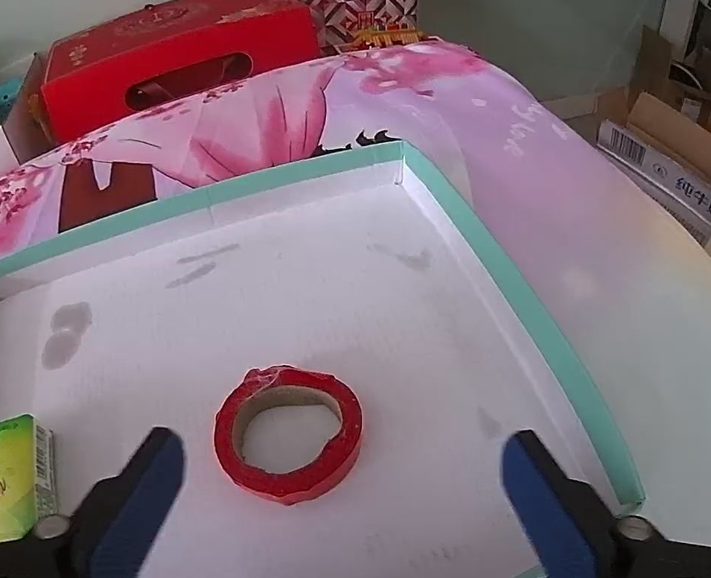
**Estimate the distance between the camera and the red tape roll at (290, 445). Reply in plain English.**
Somewhere near 18 centimetres.

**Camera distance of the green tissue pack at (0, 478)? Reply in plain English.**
It's 14 centimetres away.

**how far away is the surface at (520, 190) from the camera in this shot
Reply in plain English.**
Looks like 28 centimetres.

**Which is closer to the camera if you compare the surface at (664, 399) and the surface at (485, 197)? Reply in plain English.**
Pretty sure it's the surface at (664, 399).

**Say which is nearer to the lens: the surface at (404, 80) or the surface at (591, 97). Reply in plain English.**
The surface at (404, 80) is closest.

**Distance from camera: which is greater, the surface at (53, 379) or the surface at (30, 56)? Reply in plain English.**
I'd go with the surface at (30, 56).

